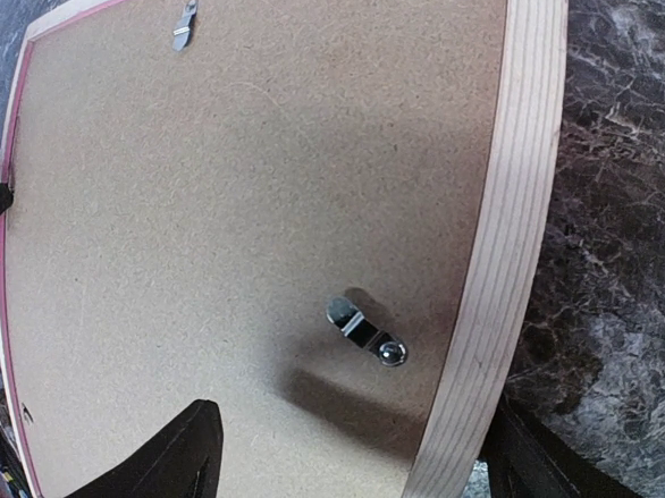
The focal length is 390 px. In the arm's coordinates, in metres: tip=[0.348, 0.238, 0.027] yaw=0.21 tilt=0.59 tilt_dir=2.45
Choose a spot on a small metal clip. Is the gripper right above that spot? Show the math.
Small metal clip: pixel (342, 313)
Going straight down, the gripper lands at: (371, 404)
Offset right in the image ≈ -0.008 m
Offset up in the image ≈ 0.027 m
Image right, in the arm's axes = (cos(yaw), sin(yaw)) = (cos(0.21), sin(0.21)) = (0.978, 0.208)
Image up, in the arm's axes = (-sin(yaw), cos(yaw)) = (-0.208, 0.978)
Move = offset right × image right + offset up × image up = -0.008 × (0.978, 0.208) + 0.027 × (-0.208, 0.978) = (-0.013, 0.025) m
Goal = tip + move = (0.348, 0.238) + (-0.013, 0.025) = (0.335, 0.263) m
Distance to move = √((-0.013)² + 0.025²) = 0.028 m
Lined up (within 0.02 m)? 0.028 ≥ 0.02, so no
